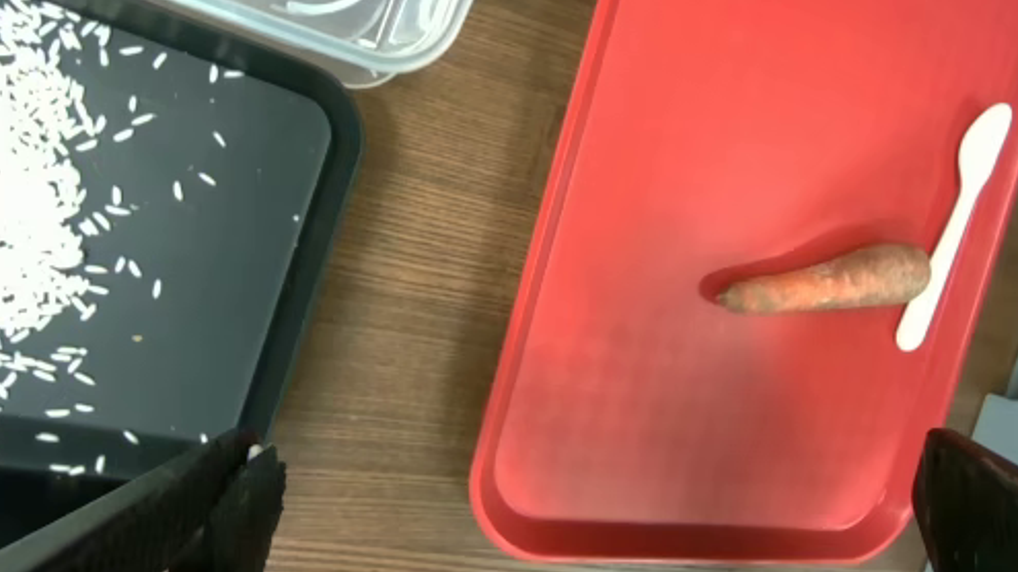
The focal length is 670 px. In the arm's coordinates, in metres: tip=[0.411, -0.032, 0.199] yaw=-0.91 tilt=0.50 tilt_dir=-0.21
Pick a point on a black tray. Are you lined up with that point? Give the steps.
Black tray: pixel (223, 336)
Spot straight below the gripper: (407, 242)
Offset right in the image ≈ -0.071 m
Offset up in the image ≈ -0.033 m
Image right, in the arm's axes = (cos(yaw), sin(yaw)) = (cos(-0.91), sin(-0.91)) = (0.614, -0.790)
Image up, in the arm's axes = (-sin(yaw), cos(yaw)) = (0.790, 0.614)
Move = offset right * image right + offset up * image up = -0.071 * (0.614, -0.790) + (-0.033) * (0.790, 0.614) = (-0.070, 0.036) m
New position = tip + move = (0.411, -0.032) + (-0.070, 0.036) = (0.341, 0.004) m
Length of the move = sqrt((-0.070)^2 + 0.036^2) = 0.079 m
Lined up (within 0.02 m)? 0.079 >= 0.02, so no
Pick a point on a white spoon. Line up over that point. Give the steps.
White spoon: pixel (988, 134)
Spot straight below the gripper: (407, 242)
Offset right in the image ≈ 0.336 m
Offset up in the image ≈ 0.048 m
Image right, in the arm's axes = (cos(yaw), sin(yaw)) = (cos(-0.91), sin(-0.91)) = (0.614, -0.790)
Image up, in the arm's axes = (-sin(yaw), cos(yaw)) = (0.790, 0.614)
Move = offset right * image right + offset up * image up = 0.336 * (0.614, -0.790) + 0.048 * (0.790, 0.614) = (0.244, -0.236) m
New position = tip + move = (0.411, -0.032) + (0.244, -0.236) = (0.655, -0.268) m
Length of the move = sqrt(0.244^2 + (-0.236)^2) = 0.339 m
Lined up to begin with (within 0.02 m)? 0.339 >= 0.02, so no
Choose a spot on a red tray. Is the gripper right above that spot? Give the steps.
Red tray: pixel (835, 7)
Spot straight below the gripper: (407, 242)
Offset right in the image ≈ 0.222 m
Offset up in the image ≈ 0.113 m
Image right, in the arm's axes = (cos(yaw), sin(yaw)) = (cos(-0.91), sin(-0.91)) = (0.614, -0.790)
Image up, in the arm's axes = (-sin(yaw), cos(yaw)) = (0.790, 0.614)
Move = offset right * image right + offset up * image up = 0.222 * (0.614, -0.790) + 0.113 * (0.790, 0.614) = (0.226, -0.106) m
New position = tip + move = (0.411, -0.032) + (0.226, -0.106) = (0.637, -0.138) m
Length of the move = sqrt(0.226^2 + (-0.106)^2) = 0.250 m
Lined up (within 0.02 m)? 0.250 >= 0.02, so no
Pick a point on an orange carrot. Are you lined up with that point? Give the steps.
Orange carrot: pixel (877, 276)
Spot straight below the gripper: (407, 242)
Offset right in the image ≈ 0.239 m
Offset up in the image ≈ -0.029 m
Image right, in the arm's axes = (cos(yaw), sin(yaw)) = (cos(-0.91), sin(-0.91)) = (0.614, -0.790)
Image up, in the arm's axes = (-sin(yaw), cos(yaw)) = (0.790, 0.614)
Move = offset right * image right + offset up * image up = 0.239 * (0.614, -0.790) + (-0.029) * (0.790, 0.614) = (0.124, -0.207) m
New position = tip + move = (0.411, -0.032) + (0.124, -0.207) = (0.535, -0.239) m
Length of the move = sqrt(0.124^2 + (-0.207)^2) = 0.241 m
Lined up (within 0.02 m)? 0.241 >= 0.02, so no
